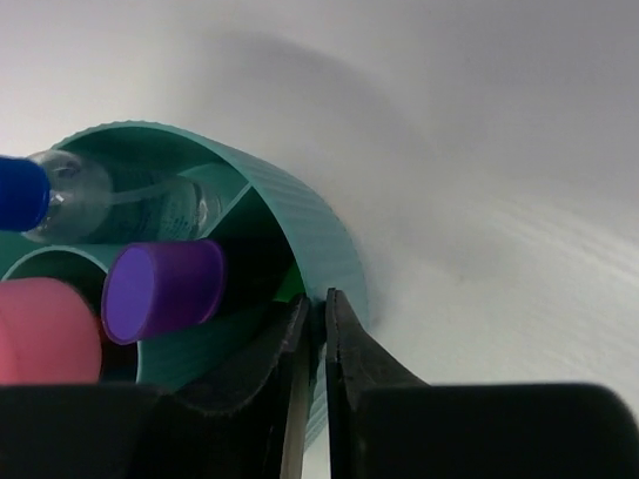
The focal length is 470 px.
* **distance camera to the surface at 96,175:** 6.7 inches.
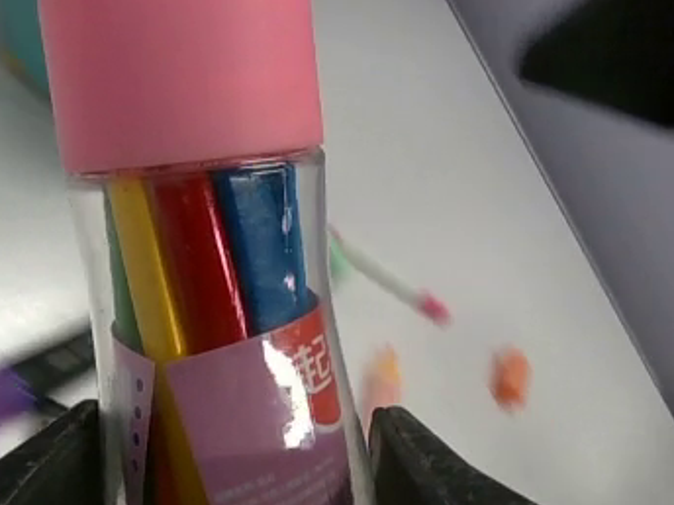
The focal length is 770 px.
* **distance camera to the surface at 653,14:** 9.5 inches.
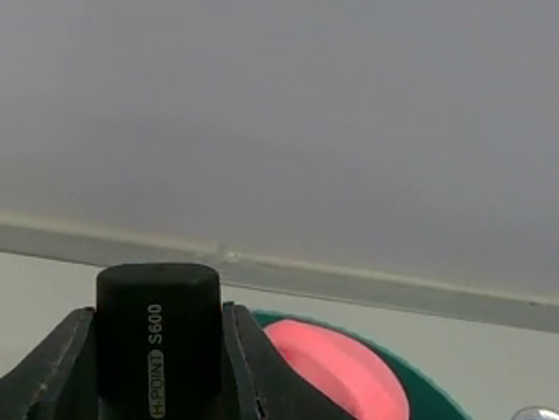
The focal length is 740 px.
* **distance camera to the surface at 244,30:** 14.2 inches.
